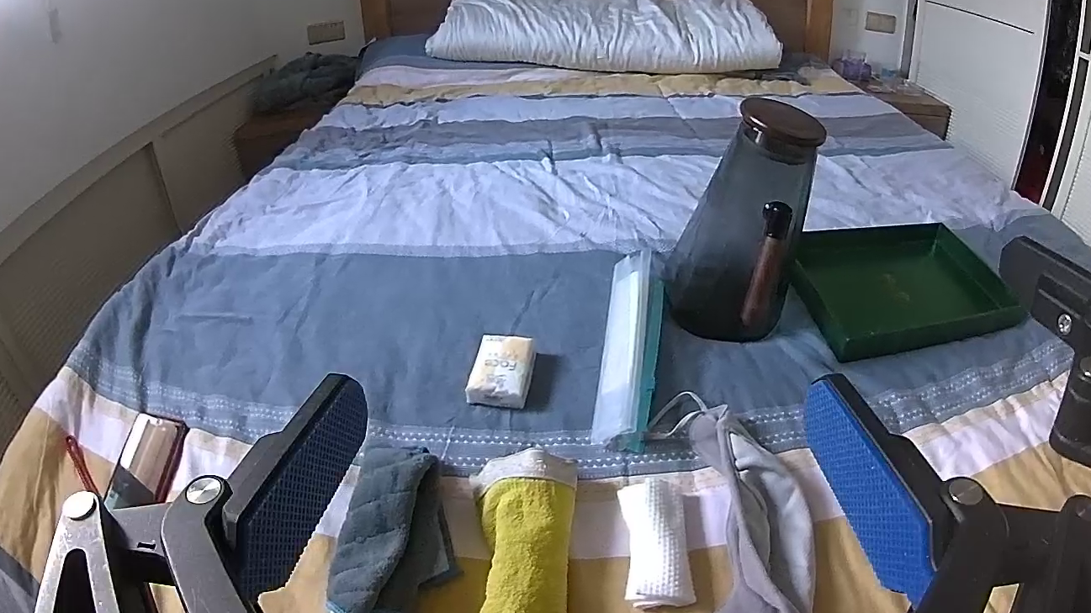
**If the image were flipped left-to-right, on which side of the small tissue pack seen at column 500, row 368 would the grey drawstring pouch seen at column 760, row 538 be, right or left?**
left

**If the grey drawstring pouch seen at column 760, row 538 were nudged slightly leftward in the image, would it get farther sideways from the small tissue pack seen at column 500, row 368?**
no

